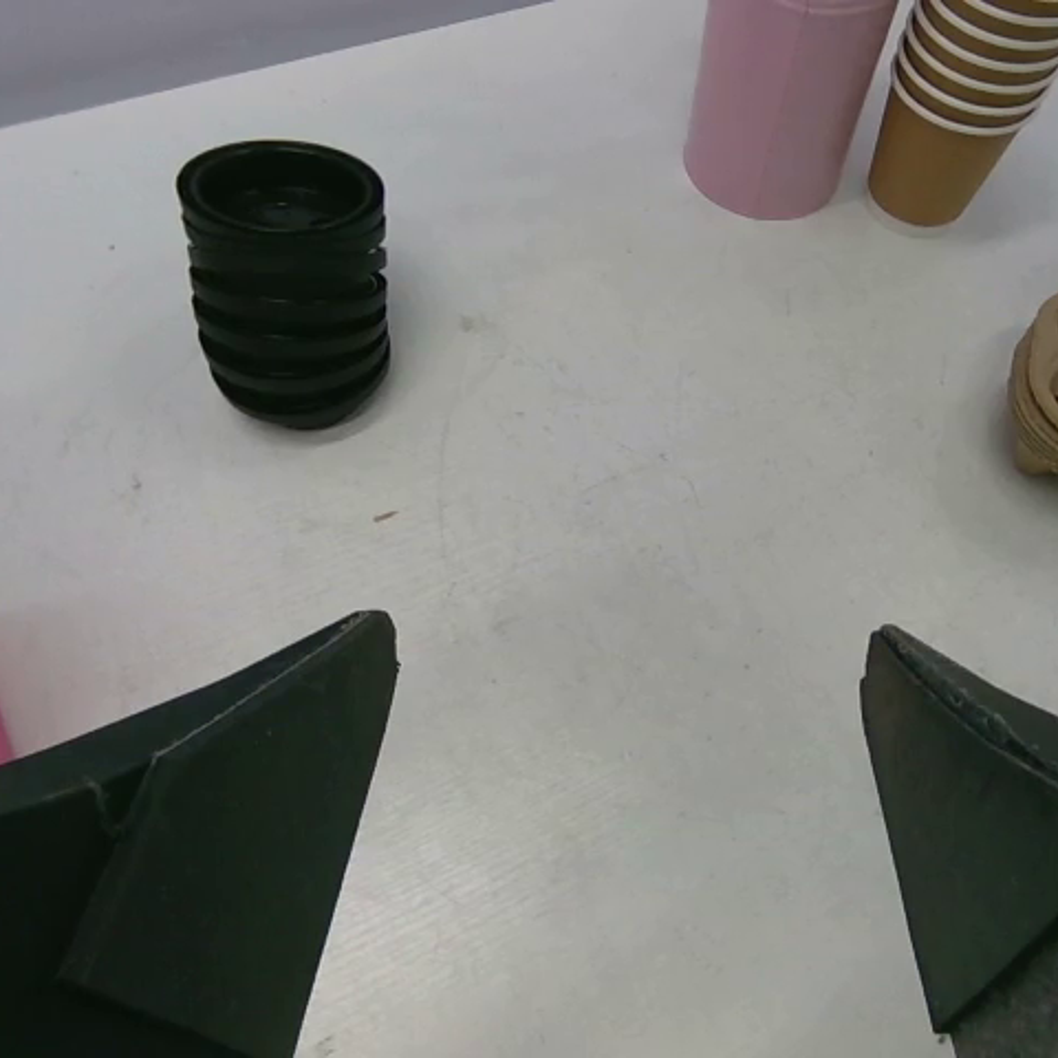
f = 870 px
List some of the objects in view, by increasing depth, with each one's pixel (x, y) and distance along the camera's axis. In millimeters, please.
- black plastic lid stack: [287, 239]; 375 mm
- pink object: [781, 91]; 475 mm
- brown cardboard cup carrier: [926, 168]; 530 mm

